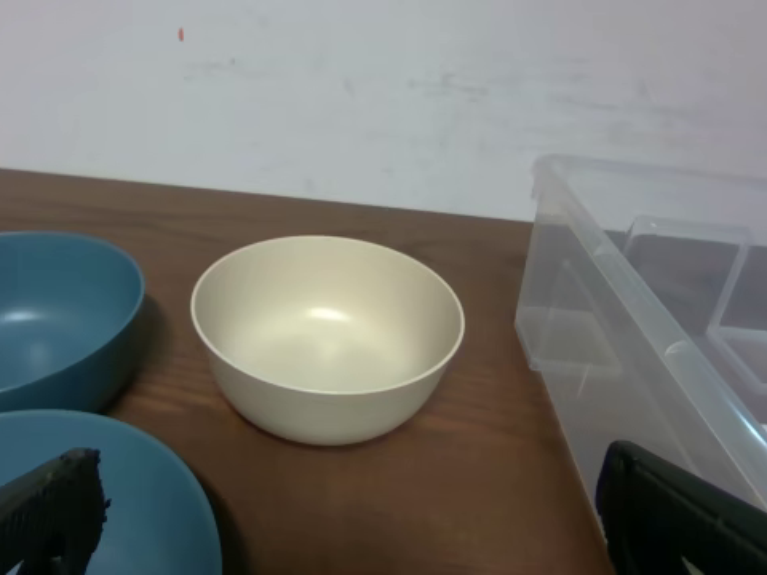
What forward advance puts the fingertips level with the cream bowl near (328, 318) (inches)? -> approx. 10.6 inches
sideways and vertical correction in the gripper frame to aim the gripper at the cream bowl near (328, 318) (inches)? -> left 0.4 inches / down 4.7 inches
